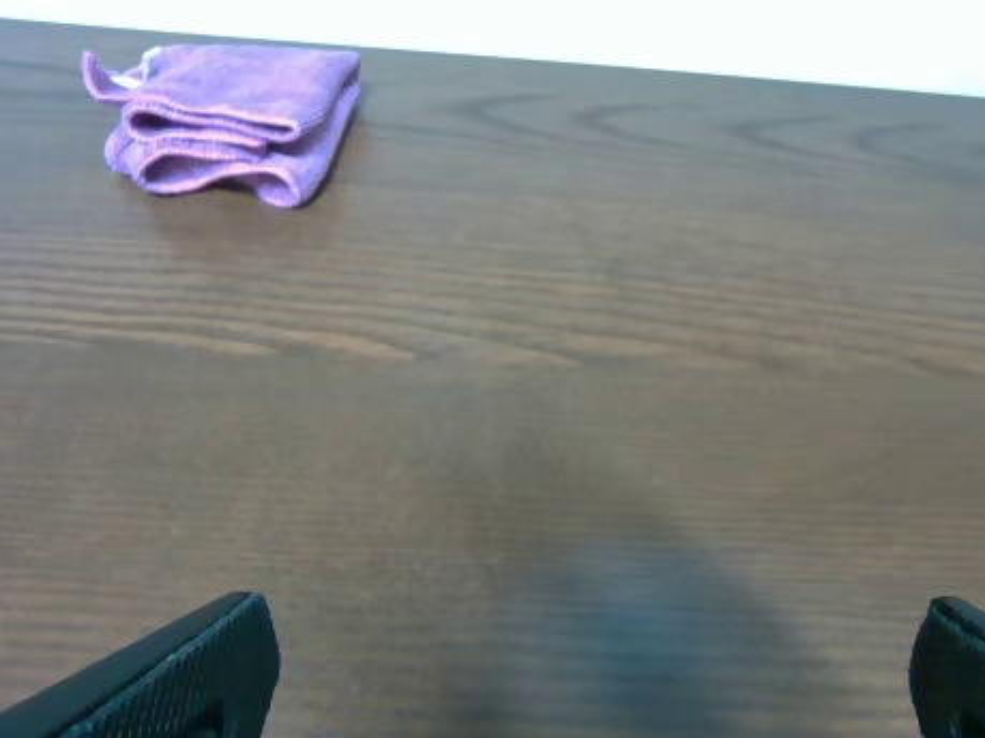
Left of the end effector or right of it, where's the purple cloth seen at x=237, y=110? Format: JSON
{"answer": "left"}
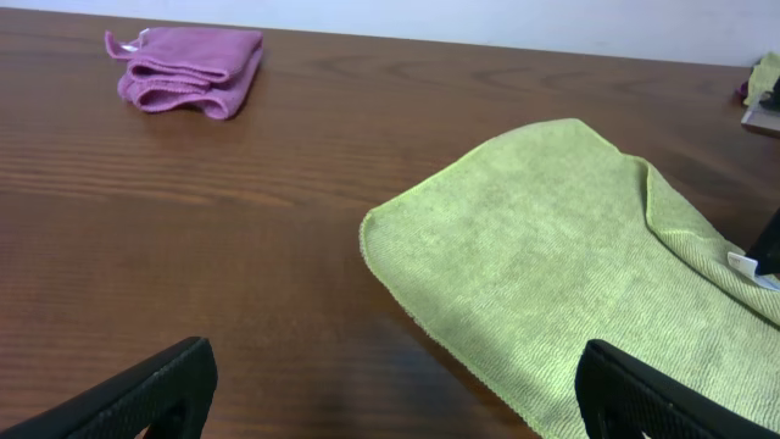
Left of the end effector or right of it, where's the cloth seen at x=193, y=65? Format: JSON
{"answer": "left"}
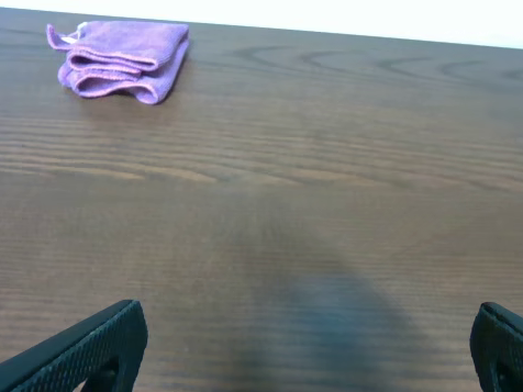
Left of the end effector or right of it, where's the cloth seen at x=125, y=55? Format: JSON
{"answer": "left"}
